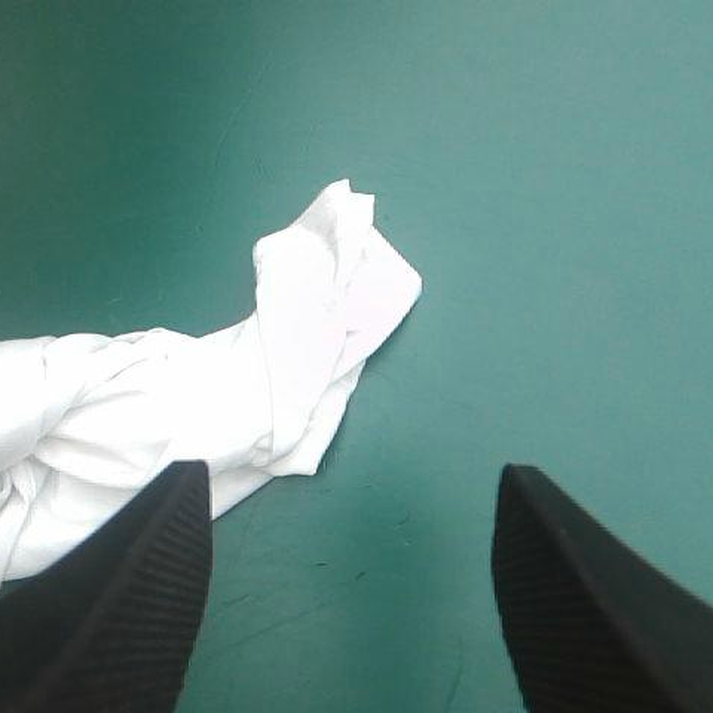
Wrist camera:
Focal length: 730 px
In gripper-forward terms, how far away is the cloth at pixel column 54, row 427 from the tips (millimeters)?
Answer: 195
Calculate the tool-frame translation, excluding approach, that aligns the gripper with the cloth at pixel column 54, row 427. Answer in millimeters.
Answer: left 134, down 91
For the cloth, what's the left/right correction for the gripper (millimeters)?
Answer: left 134
